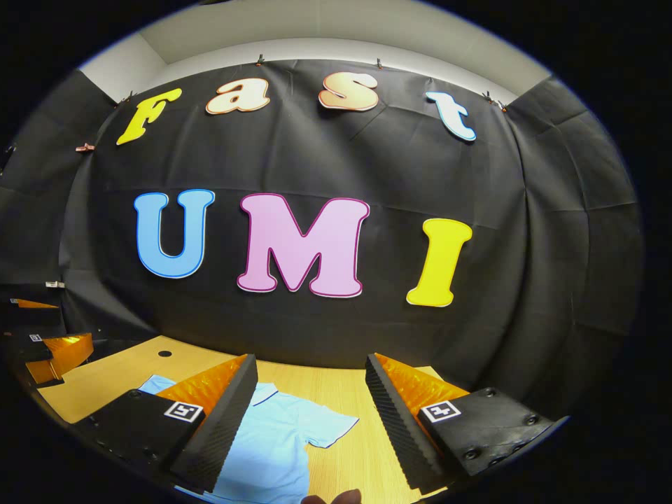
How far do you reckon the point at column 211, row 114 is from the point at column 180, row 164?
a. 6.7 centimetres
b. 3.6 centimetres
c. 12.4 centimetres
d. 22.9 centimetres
d.
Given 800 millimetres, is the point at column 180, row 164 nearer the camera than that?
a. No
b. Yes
b.
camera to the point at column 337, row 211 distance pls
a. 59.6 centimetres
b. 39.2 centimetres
a.
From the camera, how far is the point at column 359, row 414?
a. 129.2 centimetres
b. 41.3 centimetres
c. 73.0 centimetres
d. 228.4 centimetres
b.
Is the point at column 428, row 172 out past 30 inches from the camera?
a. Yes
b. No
b.
